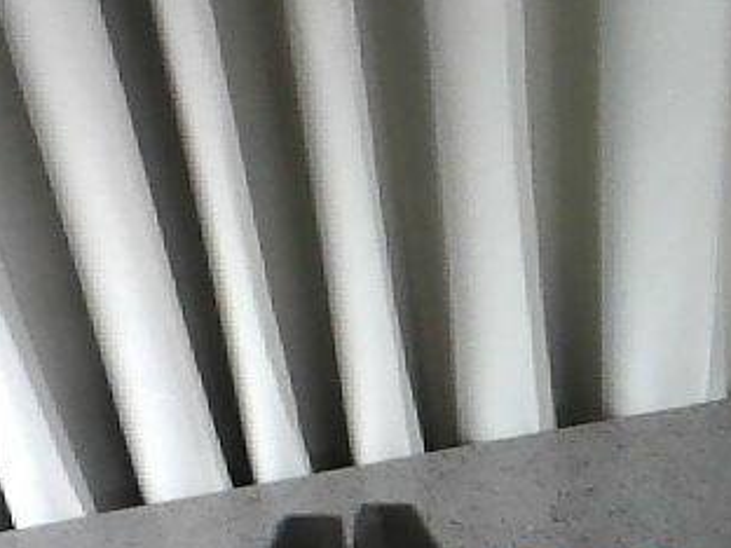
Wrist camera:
Prompt: how much deeper in the frame is point (451, 467) than point (183, 3)
[cm]
Response: 14.0

Prompt: how much deeper in the frame is point (326, 429) than point (144, 8)
[cm]
Response: 13.9

Prompt: Given 37 centimetres, is point (190, 382) nearer the camera than that?
Response: No

Prompt: Along the viewing direction, how far away is point (33, 537) in cm?
Response: 77.1

Prompt: Estimate the distance from the camera to point (680, 350). [cm]
Response: 78.4

Prompt: How distant is point (33, 537) from point (451, 467) in cm?
Response: 28.4

